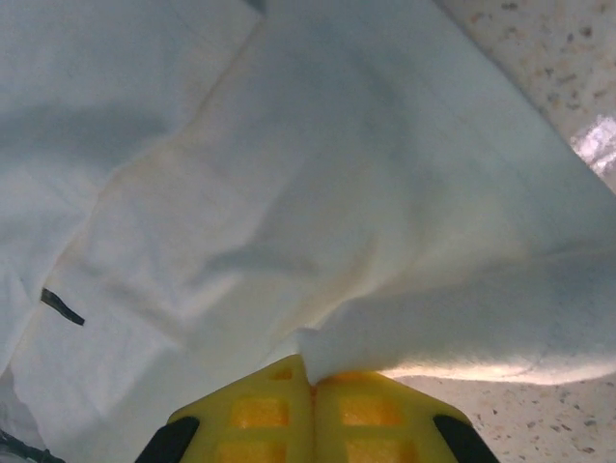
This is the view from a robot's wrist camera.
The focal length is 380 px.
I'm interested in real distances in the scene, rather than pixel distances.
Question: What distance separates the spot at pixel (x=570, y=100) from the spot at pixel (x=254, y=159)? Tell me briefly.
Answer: They're about 0.090 metres apart.

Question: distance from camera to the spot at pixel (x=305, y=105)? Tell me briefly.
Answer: 0.113 metres.

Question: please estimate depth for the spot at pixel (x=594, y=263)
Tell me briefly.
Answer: Its depth is about 0.110 metres.

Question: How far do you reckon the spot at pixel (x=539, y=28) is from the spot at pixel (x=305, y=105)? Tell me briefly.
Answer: ~0.062 metres

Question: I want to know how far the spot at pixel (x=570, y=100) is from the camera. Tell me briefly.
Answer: 0.095 metres from the camera.

